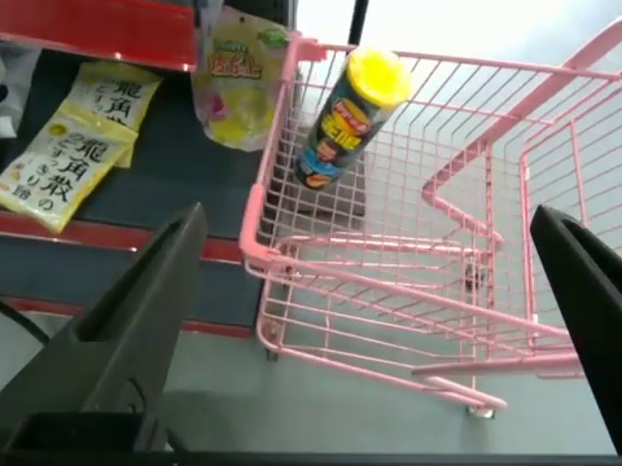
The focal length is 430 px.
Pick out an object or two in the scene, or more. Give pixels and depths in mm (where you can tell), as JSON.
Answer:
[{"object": "yellow lid", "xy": [380, 78], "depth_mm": 410}, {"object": "pink wire cart", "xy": [465, 246]}]

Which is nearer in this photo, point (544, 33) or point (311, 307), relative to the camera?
point (311, 307)

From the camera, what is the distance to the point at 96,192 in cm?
66.0

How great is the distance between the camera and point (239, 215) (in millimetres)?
665

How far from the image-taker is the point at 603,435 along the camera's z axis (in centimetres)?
110.6

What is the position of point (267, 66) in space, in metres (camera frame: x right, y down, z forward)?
(-0.060, -0.232, 0.598)

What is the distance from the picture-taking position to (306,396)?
41.71 inches

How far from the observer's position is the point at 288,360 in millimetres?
1081

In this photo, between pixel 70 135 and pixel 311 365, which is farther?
pixel 311 365

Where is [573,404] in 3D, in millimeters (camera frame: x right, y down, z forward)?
(724, 475, 1134)

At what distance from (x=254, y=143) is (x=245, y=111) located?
5.5cm

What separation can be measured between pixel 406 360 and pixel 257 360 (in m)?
0.38

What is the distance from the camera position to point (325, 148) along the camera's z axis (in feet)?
1.63

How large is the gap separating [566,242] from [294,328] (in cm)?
100.5

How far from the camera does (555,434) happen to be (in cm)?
110.1

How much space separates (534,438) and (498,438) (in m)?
0.10

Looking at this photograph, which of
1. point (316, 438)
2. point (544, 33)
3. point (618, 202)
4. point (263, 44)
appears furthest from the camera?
point (544, 33)

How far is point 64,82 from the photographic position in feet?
2.38
